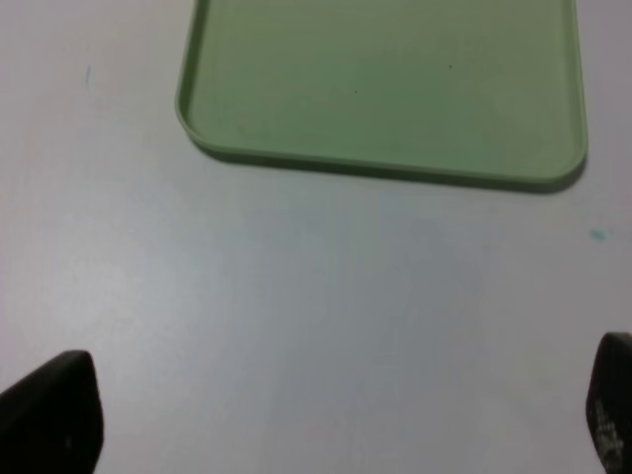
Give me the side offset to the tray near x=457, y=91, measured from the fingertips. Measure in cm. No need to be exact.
9 right
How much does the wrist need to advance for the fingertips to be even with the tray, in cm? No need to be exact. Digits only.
30
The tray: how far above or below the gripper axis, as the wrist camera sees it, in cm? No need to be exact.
1 up
